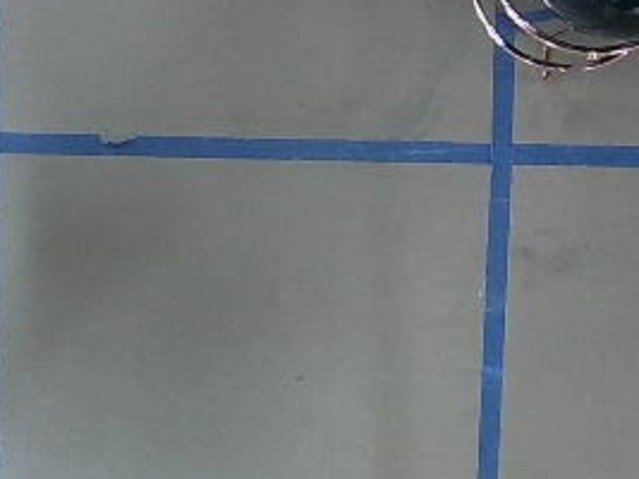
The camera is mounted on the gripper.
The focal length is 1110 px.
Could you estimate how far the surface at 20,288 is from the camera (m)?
0.538 metres.

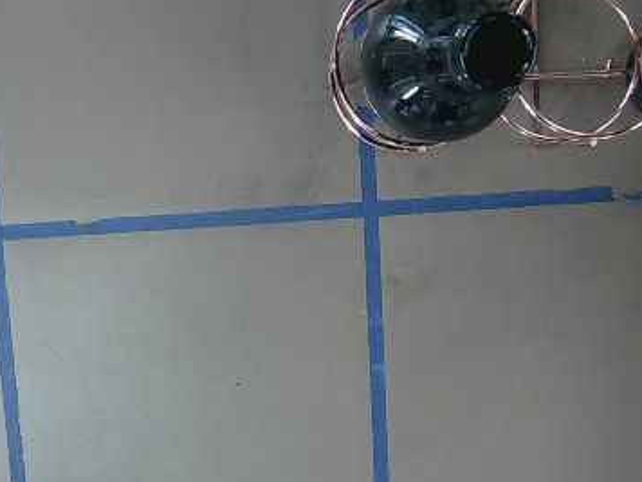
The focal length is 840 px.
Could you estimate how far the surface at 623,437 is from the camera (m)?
0.556 metres.

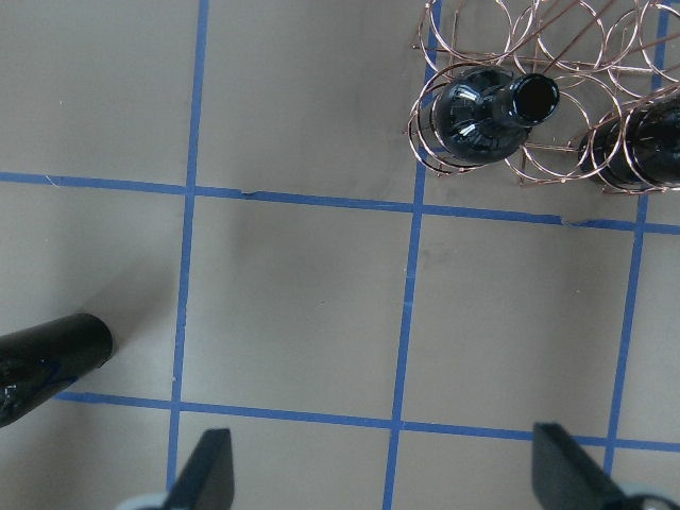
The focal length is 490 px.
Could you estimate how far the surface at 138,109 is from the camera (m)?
0.525 metres.

